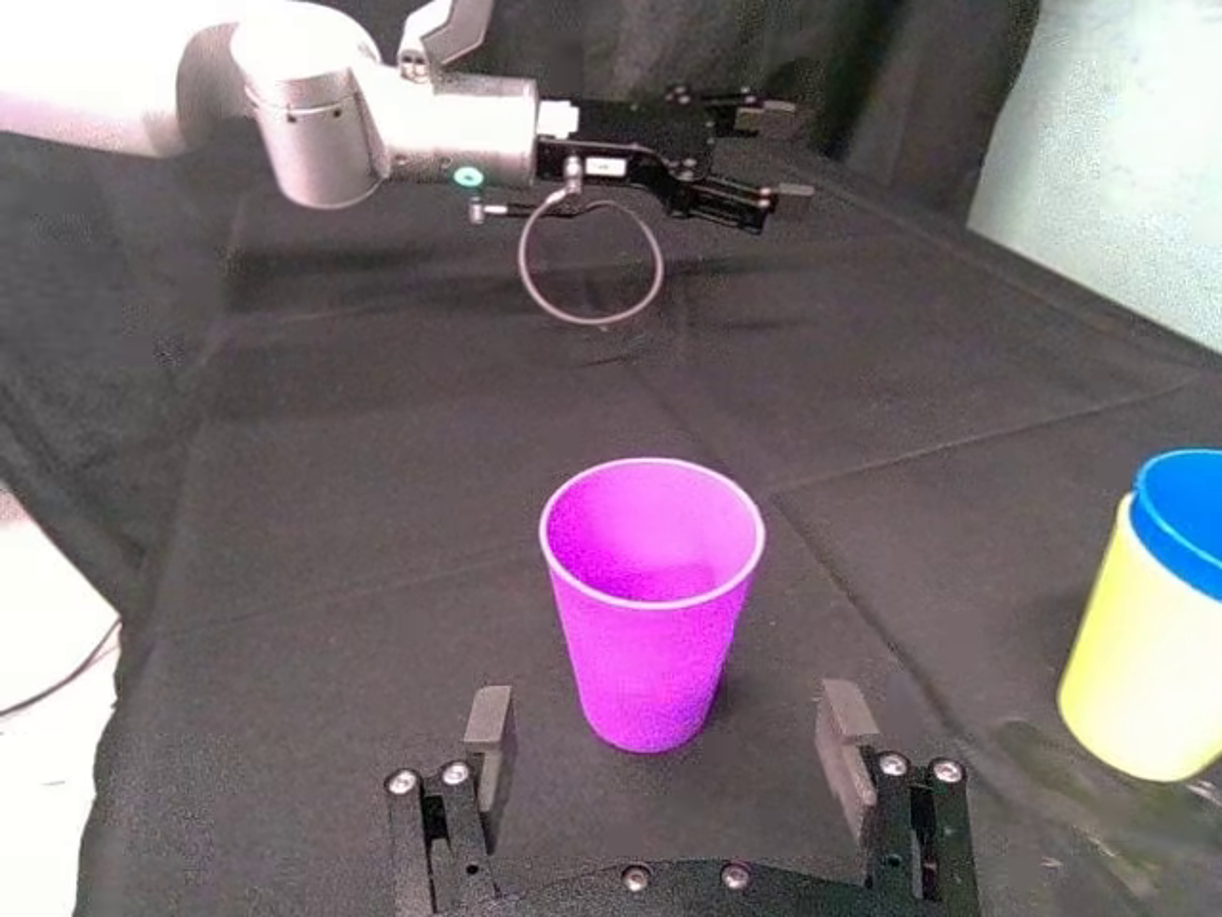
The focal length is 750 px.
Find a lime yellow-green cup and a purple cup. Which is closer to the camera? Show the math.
Lime yellow-green cup: at (1138, 702), depth ≈ 22.3 cm
Purple cup: at (652, 543), depth ≈ 25.4 cm
Depths: 22.3 < 25.4
Closer: lime yellow-green cup
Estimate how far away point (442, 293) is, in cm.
53.0
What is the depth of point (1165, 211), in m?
0.740
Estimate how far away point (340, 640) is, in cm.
28.5
